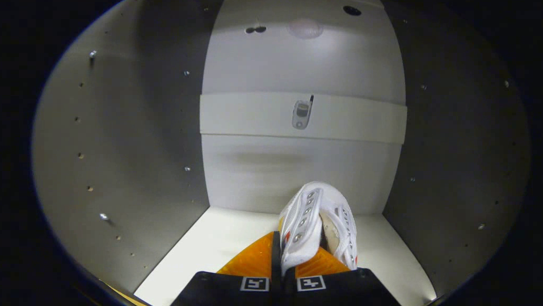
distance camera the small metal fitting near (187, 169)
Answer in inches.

Roughly 9.4 in.

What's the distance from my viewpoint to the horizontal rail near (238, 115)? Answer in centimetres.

It's 24.2 cm away.

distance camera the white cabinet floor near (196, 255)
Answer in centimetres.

Roughly 16.6 cm.

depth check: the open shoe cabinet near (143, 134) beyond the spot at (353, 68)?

No

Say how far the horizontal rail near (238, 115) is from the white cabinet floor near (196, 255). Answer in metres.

I'd say 0.227 m.

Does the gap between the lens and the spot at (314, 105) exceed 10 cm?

Yes

